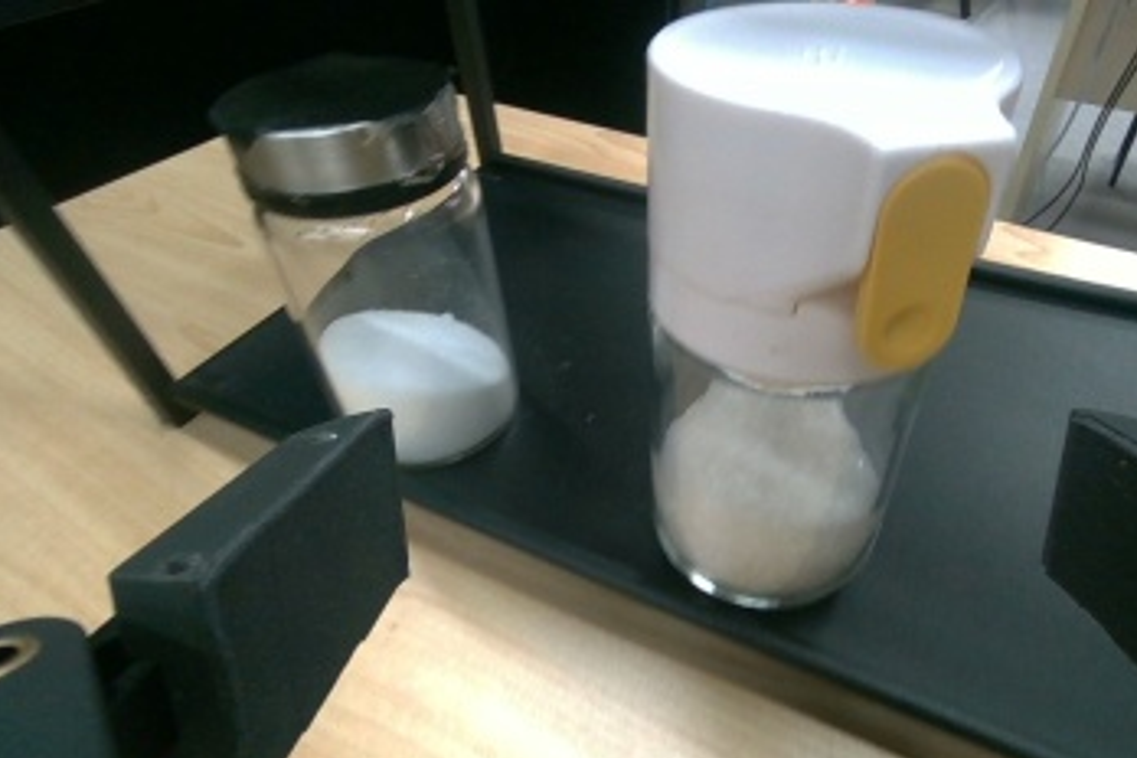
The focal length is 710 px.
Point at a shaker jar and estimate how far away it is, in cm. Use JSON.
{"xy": [341, 132], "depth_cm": 15.4}
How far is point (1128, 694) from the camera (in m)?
0.166
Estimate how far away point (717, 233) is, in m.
0.111
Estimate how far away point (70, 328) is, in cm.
29.8
